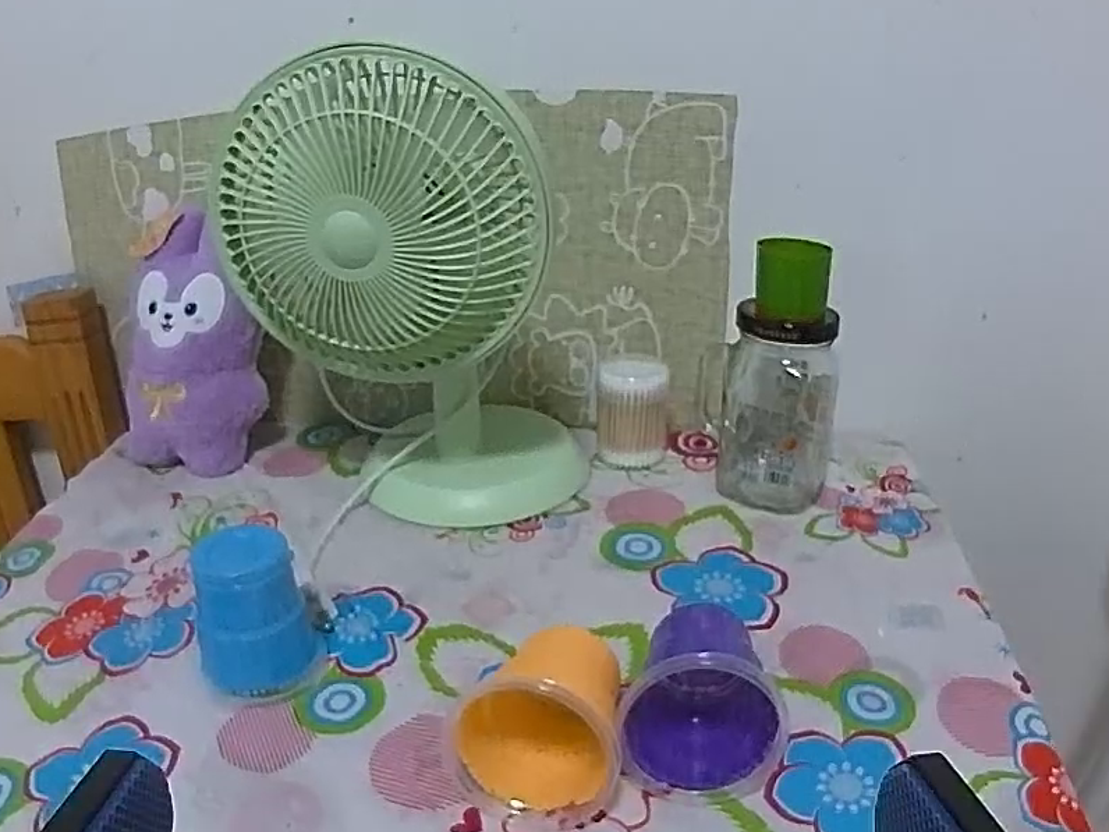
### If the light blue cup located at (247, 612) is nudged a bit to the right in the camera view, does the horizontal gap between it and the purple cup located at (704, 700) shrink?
Yes.

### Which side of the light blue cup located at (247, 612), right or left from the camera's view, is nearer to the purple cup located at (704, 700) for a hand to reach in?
Right.

